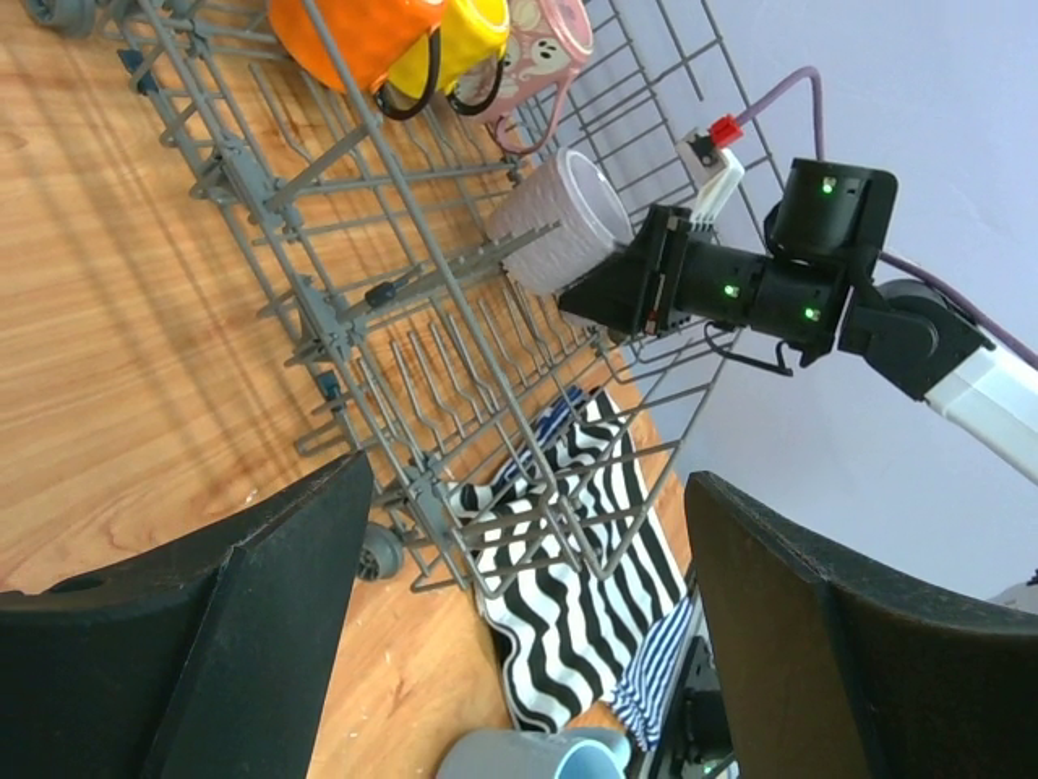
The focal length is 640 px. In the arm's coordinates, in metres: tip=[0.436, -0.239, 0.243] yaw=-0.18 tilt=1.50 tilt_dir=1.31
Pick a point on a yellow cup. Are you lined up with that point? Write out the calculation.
Yellow cup: at (474, 31)
Where the gripper would land, going straight down: (121, 617)
Error right in the image: about 0.042 m
Error up in the image: about 0.397 m
Image right, in the arm's axes = (cos(yaw), sin(yaw)) = (cos(-0.18), sin(-0.18)) = (0.984, -0.179)
Image up, in the arm's axes = (-sin(yaw), cos(yaw)) = (0.179, 0.984)
Move = error right * image right + error up * image up = 0.042 * (0.984, -0.179) + 0.397 * (0.179, 0.984) = (0.112, 0.383) m
Target = tip + move = (0.436, -0.239) + (0.112, 0.383) = (0.548, 0.144) m
Length of the move = sqrt(0.112^2 + 0.383^2) = 0.399 m
Lined up (within 0.02 m)? 0.399 >= 0.02, so no
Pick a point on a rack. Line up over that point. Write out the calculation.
Rack: at (433, 361)
Where the gripper would land, going straight down: (121, 617)
Error right in the image: about 0.150 m
Error up in the image: about 0.227 m
Image right, in the arm's axes = (cos(yaw), sin(yaw)) = (cos(-0.18), sin(-0.18)) = (0.984, -0.179)
Image up, in the arm's axes = (-sin(yaw), cos(yaw)) = (0.179, 0.984)
Move = error right * image right + error up * image up = 0.150 * (0.984, -0.179) + 0.227 * (0.179, 0.984) = (0.188, 0.197) m
Target = tip + move = (0.436, -0.239) + (0.188, 0.197) = (0.624, -0.042) m
Length of the move = sqrt(0.188^2 + 0.197^2) = 0.272 m
Lined up to begin with (within 0.02 m)? 0.272 >= 0.02, so no
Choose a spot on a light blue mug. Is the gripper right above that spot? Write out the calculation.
Light blue mug: at (581, 753)
Where the gripper would land, going straight down: (121, 617)
Error right in the image: about 0.253 m
Error up in the image: about -0.035 m
Image right, in the arm's axes = (cos(yaw), sin(yaw)) = (cos(-0.18), sin(-0.18)) = (0.984, -0.179)
Image up, in the arm's axes = (-sin(yaw), cos(yaw)) = (0.179, 0.984)
Move = error right * image right + error up * image up = 0.253 * (0.984, -0.179) + (-0.035) * (0.179, 0.984) = (0.243, -0.080) m
Target = tip + move = (0.436, -0.239) + (0.243, -0.080) = (0.679, -0.319) m
Length of the move = sqrt(0.243^2 + (-0.080)^2) = 0.256 m
Lined up (within 0.02 m)? 0.256 >= 0.02, so no
